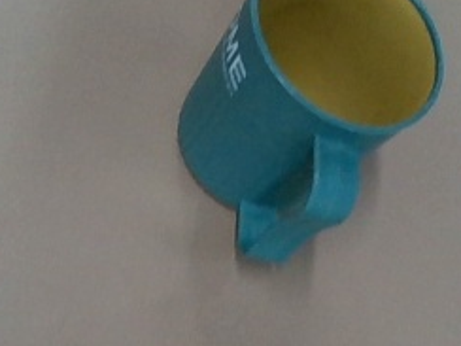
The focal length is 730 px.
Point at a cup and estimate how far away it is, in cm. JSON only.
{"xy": [325, 65], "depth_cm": 30.3}
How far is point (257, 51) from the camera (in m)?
0.24
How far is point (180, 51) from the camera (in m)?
0.34
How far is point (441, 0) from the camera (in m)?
0.43
